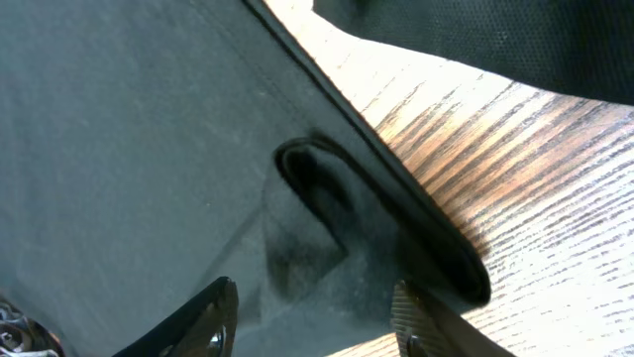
From the wrist camera, does the black fabric @ [553, 44] show up left or right of the gripper? right
Where along the depth axis is the black fabric @ [553, 44], counting from the camera? (in centimetres) Round it. 7
Going by the picture from the wrist, should the gripper shift up or shift down to point at the black fabric @ [553, 44]? up
